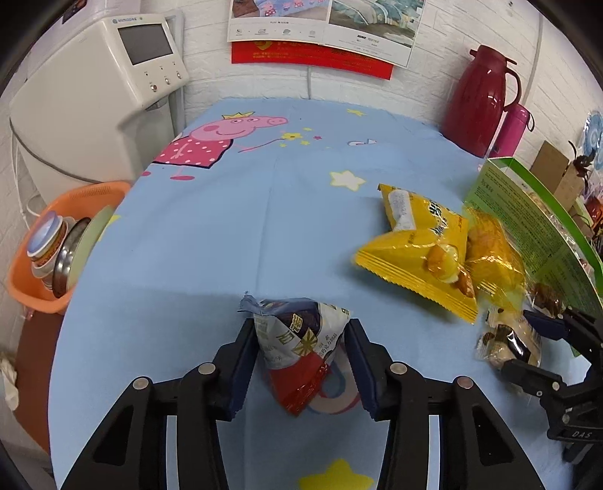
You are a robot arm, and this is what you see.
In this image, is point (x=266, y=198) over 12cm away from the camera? yes
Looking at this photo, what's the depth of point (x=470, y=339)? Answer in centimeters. 13.1cm
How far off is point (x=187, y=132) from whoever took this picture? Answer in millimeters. 291mm
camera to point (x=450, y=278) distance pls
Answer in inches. 4.6in
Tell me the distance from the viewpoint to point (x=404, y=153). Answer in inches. 11.7in
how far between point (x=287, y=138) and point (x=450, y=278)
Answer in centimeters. 26.6cm
